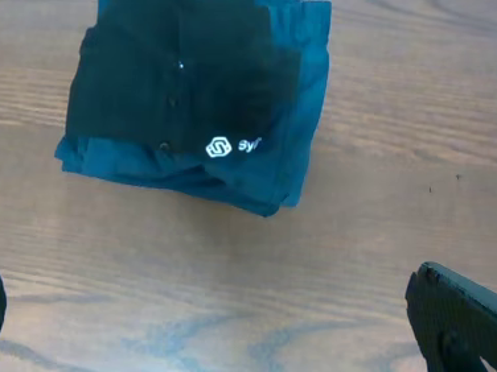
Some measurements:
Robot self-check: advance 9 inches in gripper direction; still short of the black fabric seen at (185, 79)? Yes.
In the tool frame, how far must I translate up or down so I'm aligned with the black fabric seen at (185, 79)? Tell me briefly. Shift 2.4 inches down.
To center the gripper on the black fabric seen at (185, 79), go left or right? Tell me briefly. Easy: left.
